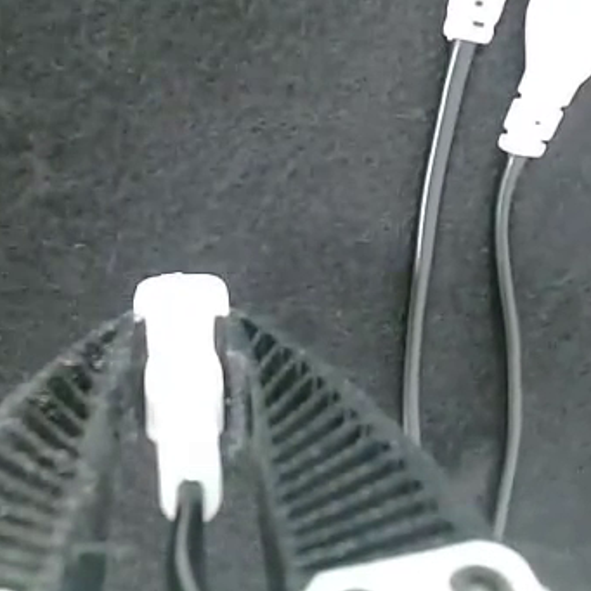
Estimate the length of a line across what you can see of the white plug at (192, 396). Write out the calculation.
Physical size ≈ 1.2 cm
Opposite edges: (144, 396), (222, 396)
Size in the image = 222 − 144 = 78 px
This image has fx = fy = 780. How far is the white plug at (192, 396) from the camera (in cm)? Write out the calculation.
Distance = focal length × physical size / size in the image = 780 × 1.2 / 78 = 12.0 cm
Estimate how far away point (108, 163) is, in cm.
15.5
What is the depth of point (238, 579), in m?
0.175
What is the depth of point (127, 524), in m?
0.170
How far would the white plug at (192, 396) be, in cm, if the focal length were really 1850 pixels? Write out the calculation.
Distance = focal length × physical size / size in the image = 1850 × 1.2 / 78 = 28.5 cm
